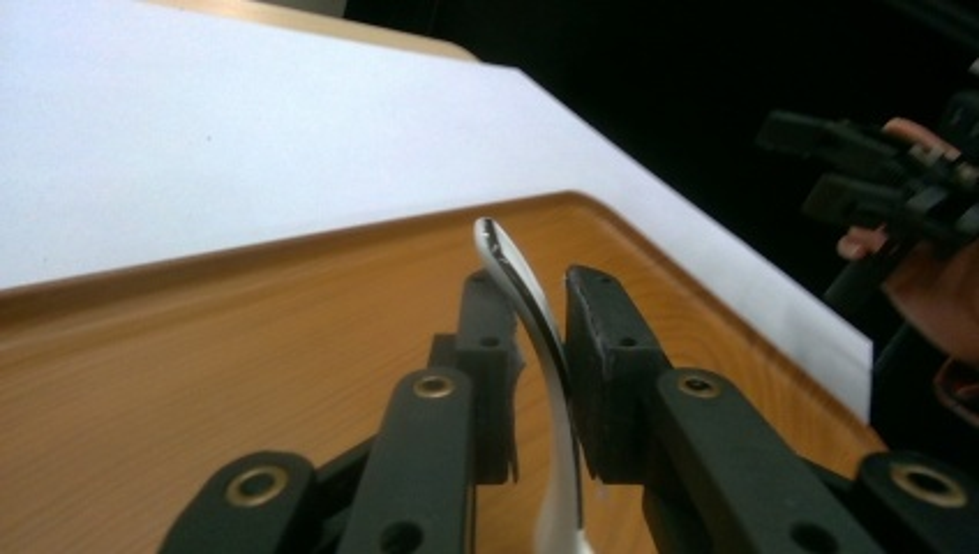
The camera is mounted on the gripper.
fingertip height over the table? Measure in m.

0.081

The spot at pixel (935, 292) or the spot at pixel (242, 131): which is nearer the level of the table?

spot at pixel (242, 131)

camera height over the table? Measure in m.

0.143

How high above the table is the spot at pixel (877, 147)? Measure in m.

0.141

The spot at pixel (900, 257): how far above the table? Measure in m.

0.095

